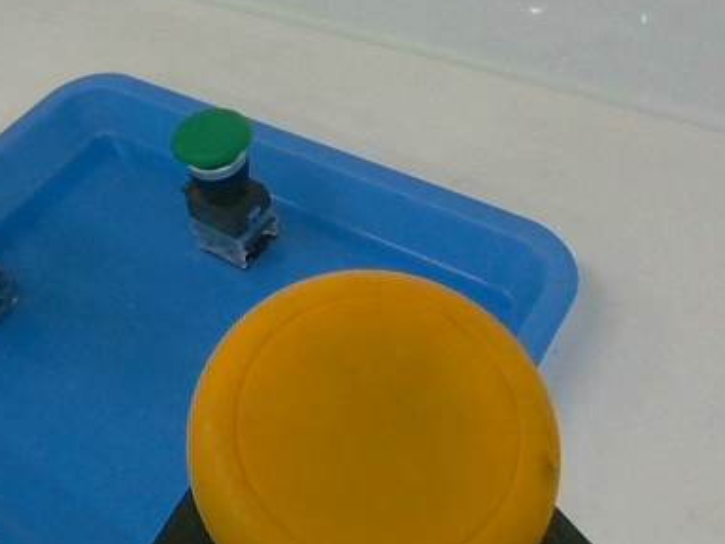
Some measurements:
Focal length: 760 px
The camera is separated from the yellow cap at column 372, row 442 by 7.2 cm.
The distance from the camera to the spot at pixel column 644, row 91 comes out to 46.5 cm.
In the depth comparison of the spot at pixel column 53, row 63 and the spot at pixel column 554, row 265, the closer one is the spot at pixel column 554, row 265.
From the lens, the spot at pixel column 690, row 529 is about 29.7 cm away.
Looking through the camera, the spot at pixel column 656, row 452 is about 31.6 cm away.
